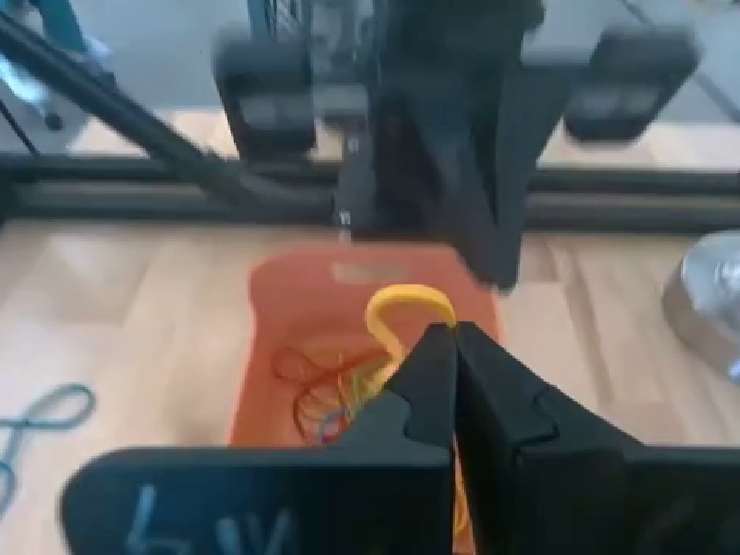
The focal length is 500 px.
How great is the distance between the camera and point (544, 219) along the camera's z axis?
1.406ft

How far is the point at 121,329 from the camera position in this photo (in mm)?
366

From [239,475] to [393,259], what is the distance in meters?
0.278

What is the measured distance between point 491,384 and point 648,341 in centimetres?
33.2

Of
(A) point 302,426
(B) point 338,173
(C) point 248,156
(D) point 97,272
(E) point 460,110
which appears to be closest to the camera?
(E) point 460,110

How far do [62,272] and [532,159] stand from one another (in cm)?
37.8

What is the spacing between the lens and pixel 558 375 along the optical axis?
33.5 centimetres

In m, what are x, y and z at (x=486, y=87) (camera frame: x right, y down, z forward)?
(0.042, -0.069, 0.180)

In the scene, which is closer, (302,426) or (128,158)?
(302,426)

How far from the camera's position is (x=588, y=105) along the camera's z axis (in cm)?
20.5

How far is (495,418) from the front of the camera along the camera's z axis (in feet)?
0.226

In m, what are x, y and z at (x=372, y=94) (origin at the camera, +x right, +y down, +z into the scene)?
(0.001, -0.069, 0.190)

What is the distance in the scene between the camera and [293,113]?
0.197 m

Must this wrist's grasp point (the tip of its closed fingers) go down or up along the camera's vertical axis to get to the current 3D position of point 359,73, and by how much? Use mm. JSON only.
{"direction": "up", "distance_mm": 96}

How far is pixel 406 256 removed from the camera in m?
0.308

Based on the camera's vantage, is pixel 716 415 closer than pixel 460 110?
No

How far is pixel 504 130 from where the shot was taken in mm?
175

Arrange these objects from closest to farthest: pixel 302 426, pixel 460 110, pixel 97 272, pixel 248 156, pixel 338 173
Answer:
pixel 460 110 < pixel 248 156 < pixel 302 426 < pixel 97 272 < pixel 338 173

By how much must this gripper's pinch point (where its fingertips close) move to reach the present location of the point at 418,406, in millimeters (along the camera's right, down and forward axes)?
(-10, -1, -38)

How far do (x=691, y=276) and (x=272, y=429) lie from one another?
12.14 inches

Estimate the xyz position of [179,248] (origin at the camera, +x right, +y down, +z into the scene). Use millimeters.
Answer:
(-155, -23, 423)

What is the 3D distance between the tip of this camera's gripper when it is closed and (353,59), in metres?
0.135

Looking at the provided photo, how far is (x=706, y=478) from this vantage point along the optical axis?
0.033 meters

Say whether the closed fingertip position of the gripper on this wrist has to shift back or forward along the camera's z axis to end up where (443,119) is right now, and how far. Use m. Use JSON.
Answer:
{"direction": "forward", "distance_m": 0.069}

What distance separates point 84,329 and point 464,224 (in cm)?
30.8

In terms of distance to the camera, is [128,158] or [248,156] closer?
[248,156]

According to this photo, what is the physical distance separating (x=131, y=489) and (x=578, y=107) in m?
0.217
